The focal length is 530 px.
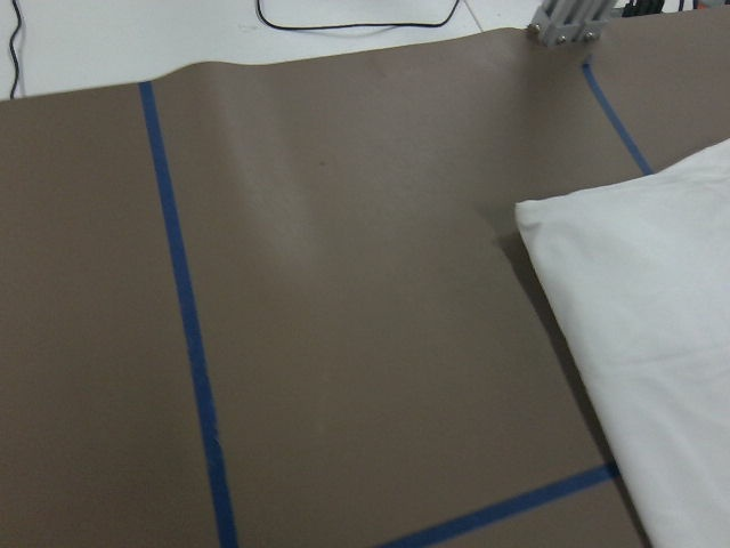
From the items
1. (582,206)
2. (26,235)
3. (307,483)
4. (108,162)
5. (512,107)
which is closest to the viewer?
(307,483)

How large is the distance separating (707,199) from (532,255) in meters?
0.184

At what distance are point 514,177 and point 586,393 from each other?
18.4 cm

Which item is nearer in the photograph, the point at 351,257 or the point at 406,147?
the point at 351,257

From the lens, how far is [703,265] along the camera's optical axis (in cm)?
42.9

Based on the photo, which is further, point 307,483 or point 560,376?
point 560,376

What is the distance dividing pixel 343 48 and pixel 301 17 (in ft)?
0.228

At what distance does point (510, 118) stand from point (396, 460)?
31.4 centimetres

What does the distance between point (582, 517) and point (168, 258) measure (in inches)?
12.67

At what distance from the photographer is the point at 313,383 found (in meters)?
0.348

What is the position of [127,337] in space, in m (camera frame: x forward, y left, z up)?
(0.345, 0.155, -0.039)

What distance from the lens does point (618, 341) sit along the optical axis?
389mm

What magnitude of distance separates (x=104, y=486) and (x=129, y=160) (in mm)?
234

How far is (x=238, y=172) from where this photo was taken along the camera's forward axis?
0.412 m

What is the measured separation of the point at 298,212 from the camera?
404mm

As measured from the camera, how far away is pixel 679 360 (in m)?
0.389

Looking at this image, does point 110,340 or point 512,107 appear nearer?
point 110,340

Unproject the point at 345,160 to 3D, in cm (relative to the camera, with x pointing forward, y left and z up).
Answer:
(43.2, 1.7, 9.5)

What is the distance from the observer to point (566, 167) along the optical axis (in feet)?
1.502

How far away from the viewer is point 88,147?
1.327ft

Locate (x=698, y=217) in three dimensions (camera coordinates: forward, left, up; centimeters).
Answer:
(45.2, -28.4, 5.1)

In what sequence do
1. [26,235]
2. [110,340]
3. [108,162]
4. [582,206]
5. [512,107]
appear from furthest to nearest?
[512,107] → [582,206] → [108,162] → [26,235] → [110,340]

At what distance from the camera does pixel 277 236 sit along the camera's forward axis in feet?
1.286
